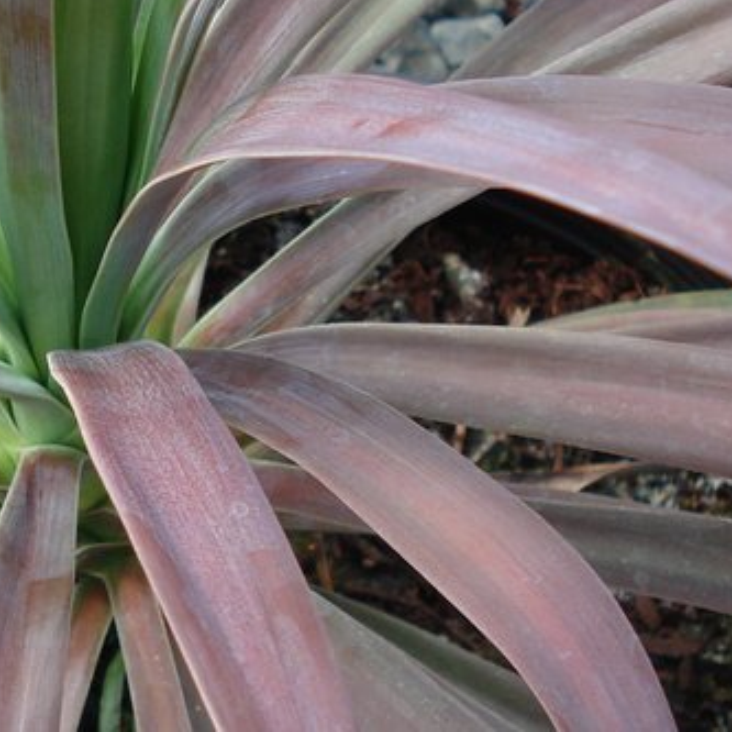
Say the depth of the long strap-shaped leaf at pixel [317, 267]. Answer in a sentence.

It's 651 millimeters away.

Please tell me the depth of pixel [478, 370] as seen from the camera. Tell me briefly.

Estimated at 584 millimeters.

Quick one: depth of pixel [209, 84]? Tell me briefly.

Roughly 606 millimeters.

I need the actual distance from the long strap-shaped leaf at pixel [317, 267] to pixel [478, 370], not the on-screen one. Tell me briefly.

85 millimeters or so.

closer one? pixel [5, 550] / pixel [515, 148]
Answer in a sentence.

Pixel [515, 148] is nearer the lens.

If you measured straight from pixel [5, 550] to pixel [209, 84] with a ruler, what would you get? Tell me briefly.

Roughly 156 millimeters.

